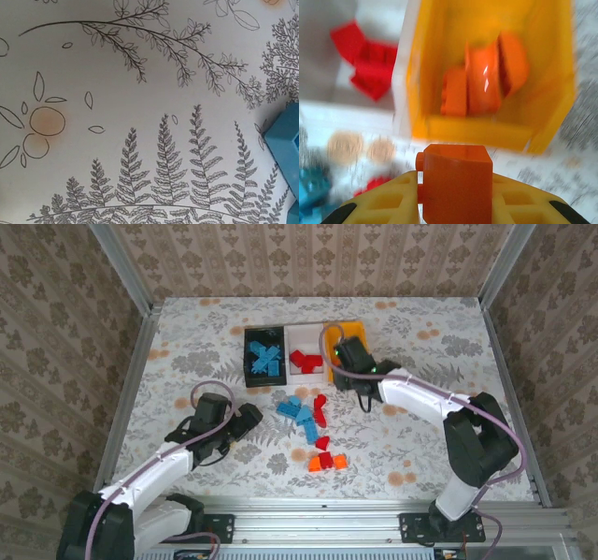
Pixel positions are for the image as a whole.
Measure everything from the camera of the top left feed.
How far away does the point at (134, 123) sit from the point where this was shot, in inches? 5.5 inches
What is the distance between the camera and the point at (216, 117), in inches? 6.5 inches
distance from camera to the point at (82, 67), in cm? 12.7 centimetres
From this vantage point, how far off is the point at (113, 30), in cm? 13.3 centimetres
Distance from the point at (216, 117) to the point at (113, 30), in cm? 6.9 centimetres
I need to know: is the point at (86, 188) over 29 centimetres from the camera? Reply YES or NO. NO
